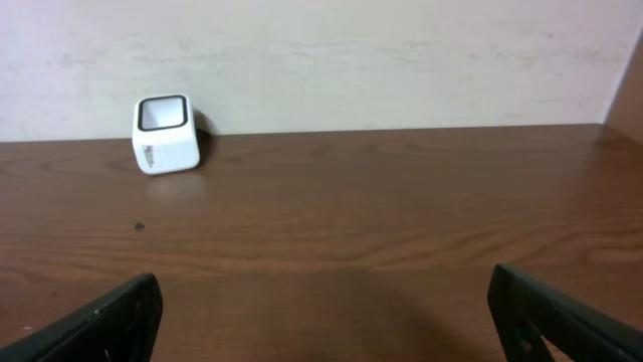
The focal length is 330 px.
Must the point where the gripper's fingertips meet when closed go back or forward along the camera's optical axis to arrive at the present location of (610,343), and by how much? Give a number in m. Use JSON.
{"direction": "back", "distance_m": 0.038}

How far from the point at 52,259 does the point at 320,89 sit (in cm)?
43.8

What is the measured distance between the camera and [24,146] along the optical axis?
1.966 feet

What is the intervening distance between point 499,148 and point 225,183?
0.448 metres

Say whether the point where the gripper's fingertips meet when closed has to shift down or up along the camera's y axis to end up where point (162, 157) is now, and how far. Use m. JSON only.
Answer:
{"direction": "up", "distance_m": 0.067}

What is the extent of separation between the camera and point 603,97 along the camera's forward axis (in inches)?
22.70

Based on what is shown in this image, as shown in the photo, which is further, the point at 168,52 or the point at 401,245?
the point at 168,52

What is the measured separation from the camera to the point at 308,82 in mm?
562

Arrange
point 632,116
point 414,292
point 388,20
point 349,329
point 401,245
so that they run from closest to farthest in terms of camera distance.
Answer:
point 349,329 → point 414,292 → point 401,245 → point 388,20 → point 632,116

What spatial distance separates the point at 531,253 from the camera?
0.336 metres

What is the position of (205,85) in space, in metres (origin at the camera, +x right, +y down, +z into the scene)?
(-0.196, -0.162, 0.564)

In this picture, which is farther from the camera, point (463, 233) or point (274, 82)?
point (274, 82)

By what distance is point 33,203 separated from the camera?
439 mm

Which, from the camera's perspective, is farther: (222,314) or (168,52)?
(168,52)

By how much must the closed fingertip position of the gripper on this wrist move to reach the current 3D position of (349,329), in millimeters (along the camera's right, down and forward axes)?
(26, 89, 175)

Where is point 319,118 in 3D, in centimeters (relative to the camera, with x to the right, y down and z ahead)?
(0.3, -11.2, 59.6)

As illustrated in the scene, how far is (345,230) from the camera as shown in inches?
14.81

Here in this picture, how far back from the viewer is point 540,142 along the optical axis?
1.843 feet

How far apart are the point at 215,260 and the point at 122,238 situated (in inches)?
4.87

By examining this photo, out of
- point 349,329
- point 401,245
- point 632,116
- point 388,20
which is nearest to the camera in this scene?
point 349,329

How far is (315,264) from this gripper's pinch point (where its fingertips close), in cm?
24.2

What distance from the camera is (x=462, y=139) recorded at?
577mm

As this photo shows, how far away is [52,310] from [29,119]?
481 mm

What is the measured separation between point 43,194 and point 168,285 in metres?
0.296

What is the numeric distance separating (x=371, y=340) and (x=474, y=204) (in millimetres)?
238

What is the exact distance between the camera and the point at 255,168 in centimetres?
50.6

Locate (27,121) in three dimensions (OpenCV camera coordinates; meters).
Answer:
(-0.539, -0.108, 0.598)
